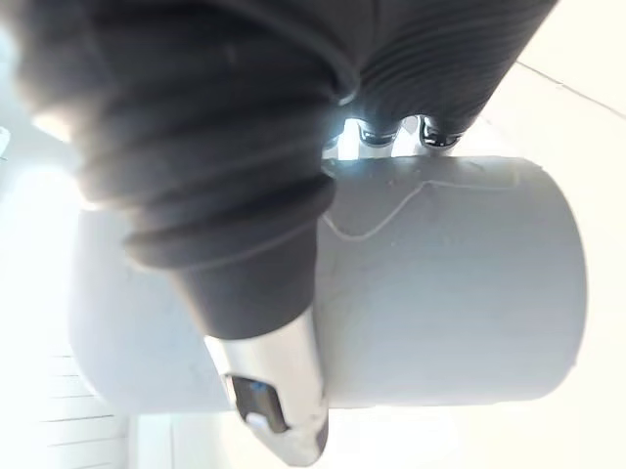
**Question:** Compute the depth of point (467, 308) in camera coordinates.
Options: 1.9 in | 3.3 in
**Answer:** 3.3 in

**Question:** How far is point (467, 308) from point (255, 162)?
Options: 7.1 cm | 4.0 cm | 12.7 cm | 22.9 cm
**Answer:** 7.1 cm

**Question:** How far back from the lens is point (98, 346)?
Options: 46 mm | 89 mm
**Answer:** 89 mm

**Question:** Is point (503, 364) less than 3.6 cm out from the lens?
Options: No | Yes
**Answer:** No

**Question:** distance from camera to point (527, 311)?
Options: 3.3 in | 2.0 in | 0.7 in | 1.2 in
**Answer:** 3.3 in

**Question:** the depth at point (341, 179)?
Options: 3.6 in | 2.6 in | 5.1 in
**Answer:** 3.6 in

